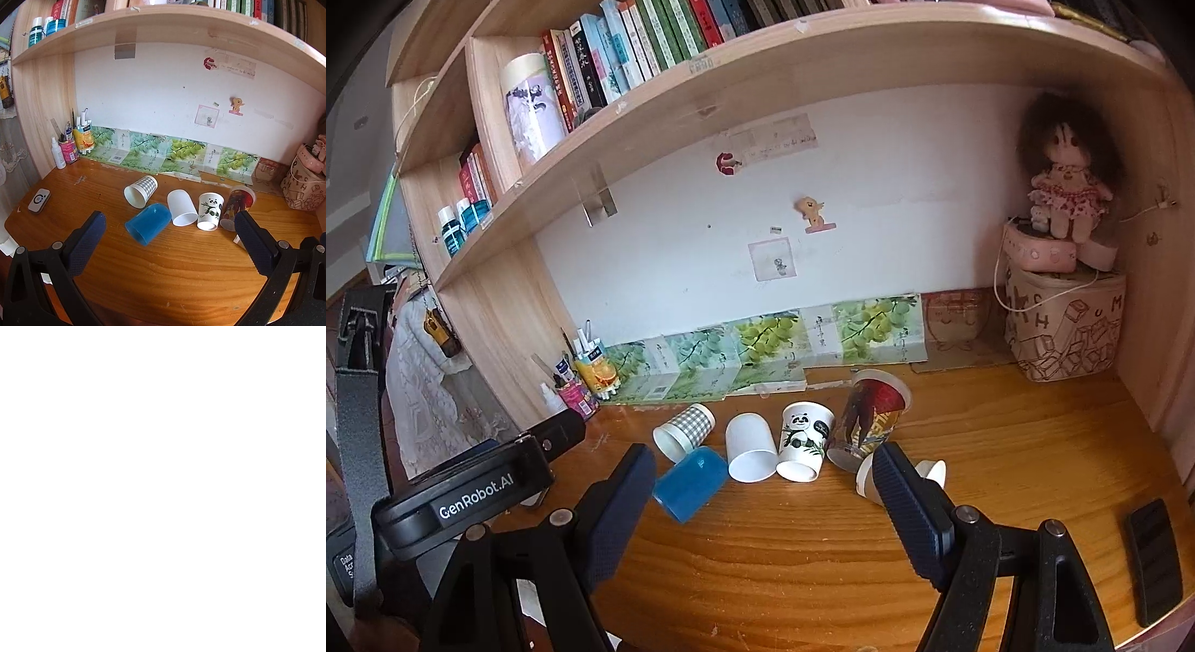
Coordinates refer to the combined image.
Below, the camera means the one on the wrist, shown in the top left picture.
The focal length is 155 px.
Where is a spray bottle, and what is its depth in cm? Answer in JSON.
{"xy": [58, 153], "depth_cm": 47.9}
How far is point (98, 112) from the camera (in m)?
0.566
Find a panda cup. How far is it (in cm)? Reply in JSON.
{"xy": [209, 210], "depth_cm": 36.7}
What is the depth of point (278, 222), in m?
0.403
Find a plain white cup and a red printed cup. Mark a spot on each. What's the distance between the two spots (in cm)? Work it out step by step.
Plain white cup: pixel (181, 208), depth ≈ 37.5 cm
Red printed cup: pixel (237, 208), depth ≈ 37.0 cm
Offset in the image plane ≈ 14.9 cm
Depth offset = 37.5 - 37.0 = 0.5 cm
Straight-line distance = √(offset in the image plane² + depth offset²) = √(14.9² + 0.5²) = 14.9 cm
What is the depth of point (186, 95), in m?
0.465
